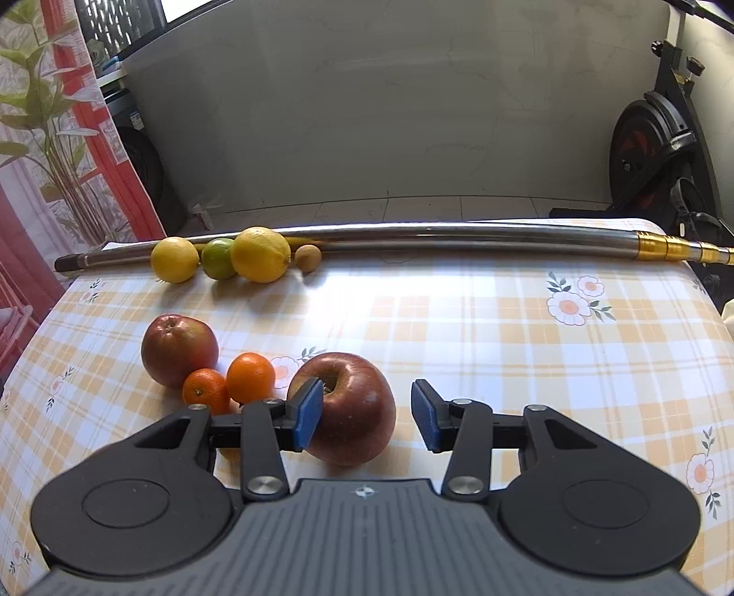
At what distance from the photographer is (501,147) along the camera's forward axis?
112.7 centimetres

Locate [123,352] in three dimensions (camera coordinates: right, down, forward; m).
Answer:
(-0.267, 0.055, 0.309)

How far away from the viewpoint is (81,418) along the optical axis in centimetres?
25.0

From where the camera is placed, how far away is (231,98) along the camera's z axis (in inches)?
46.16

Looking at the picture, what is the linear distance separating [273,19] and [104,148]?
2.490 ft

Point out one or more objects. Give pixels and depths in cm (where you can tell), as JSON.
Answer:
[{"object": "exercise bike", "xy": [656, 137]}, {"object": "long metal pole", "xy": [459, 234], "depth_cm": 31.4}, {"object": "red apple", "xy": [353, 408], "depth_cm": 14.6}, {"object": "small brown fruit", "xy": [306, 258], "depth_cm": 33.2}, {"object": "checked tablecloth", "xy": [505, 344], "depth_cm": 23.9}]

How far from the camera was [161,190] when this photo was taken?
1.380 m

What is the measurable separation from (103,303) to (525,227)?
0.543 metres

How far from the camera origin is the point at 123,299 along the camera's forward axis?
15.03 inches

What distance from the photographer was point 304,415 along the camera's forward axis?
0.345ft

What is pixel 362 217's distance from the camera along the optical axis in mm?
1333

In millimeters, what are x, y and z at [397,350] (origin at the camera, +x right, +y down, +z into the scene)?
(25, 36, 255)

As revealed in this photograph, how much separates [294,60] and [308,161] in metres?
0.447

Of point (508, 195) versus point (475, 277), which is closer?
point (475, 277)

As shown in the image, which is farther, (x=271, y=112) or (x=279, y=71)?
(x=271, y=112)

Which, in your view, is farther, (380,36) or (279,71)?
(279,71)

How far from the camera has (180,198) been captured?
158.9cm

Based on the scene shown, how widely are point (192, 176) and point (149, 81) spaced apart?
56.1 cm
